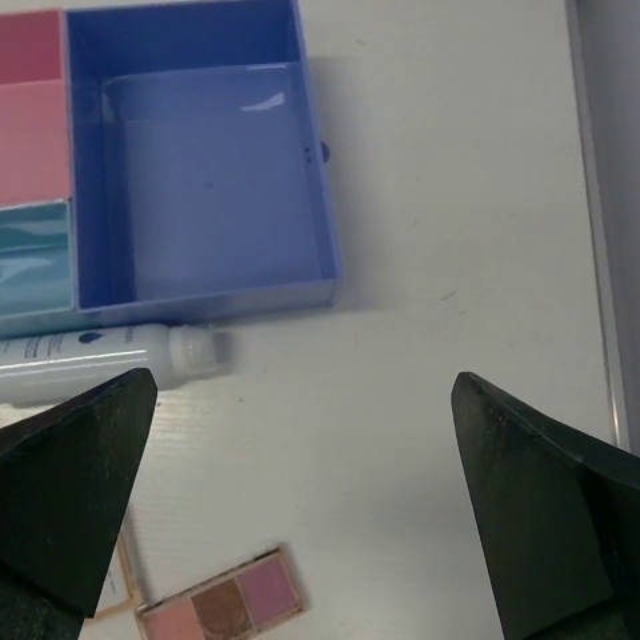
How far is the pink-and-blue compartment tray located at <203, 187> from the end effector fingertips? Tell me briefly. Something like 30.6 cm.
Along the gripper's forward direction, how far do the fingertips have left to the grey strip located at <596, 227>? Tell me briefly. The grey strip located at <596, 227>: 25.6 cm.
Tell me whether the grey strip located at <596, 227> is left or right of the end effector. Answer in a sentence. I'm going with right.
